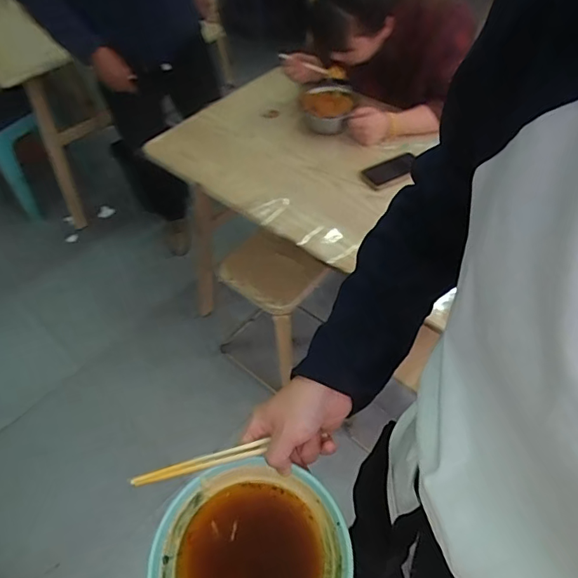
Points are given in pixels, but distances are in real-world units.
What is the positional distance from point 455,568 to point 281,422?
0.630 ft

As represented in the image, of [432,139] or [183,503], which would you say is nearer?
[183,503]

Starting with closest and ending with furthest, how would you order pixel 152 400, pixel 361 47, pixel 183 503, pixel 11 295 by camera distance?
pixel 183 503
pixel 361 47
pixel 152 400
pixel 11 295

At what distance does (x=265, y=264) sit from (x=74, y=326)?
35.73 inches

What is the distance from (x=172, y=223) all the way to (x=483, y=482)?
5.978 ft

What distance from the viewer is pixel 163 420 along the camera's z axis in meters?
1.55

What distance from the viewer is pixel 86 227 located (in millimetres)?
2114

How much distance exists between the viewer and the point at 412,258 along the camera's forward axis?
46.6 centimetres

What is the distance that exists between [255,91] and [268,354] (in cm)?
85.5

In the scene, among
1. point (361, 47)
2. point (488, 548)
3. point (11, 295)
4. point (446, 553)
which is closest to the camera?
point (488, 548)

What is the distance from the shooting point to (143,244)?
1.97m

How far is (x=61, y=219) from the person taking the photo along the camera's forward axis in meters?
2.11

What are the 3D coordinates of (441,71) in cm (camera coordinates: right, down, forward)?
(40.0, -57.2, 124.4)

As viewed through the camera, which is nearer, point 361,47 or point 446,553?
point 446,553

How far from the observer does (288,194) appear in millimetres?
1124

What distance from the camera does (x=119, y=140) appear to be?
2.02 metres

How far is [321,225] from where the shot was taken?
3.615ft

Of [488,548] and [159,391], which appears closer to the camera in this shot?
[488,548]

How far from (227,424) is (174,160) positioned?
2.870 feet

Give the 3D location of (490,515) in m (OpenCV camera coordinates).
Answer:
(0.134, 0.151, 0.315)

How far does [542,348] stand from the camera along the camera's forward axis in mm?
255

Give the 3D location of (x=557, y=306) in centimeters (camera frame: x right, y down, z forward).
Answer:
(13.8, 0.9, 24.2)

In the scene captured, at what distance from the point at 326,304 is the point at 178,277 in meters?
0.64
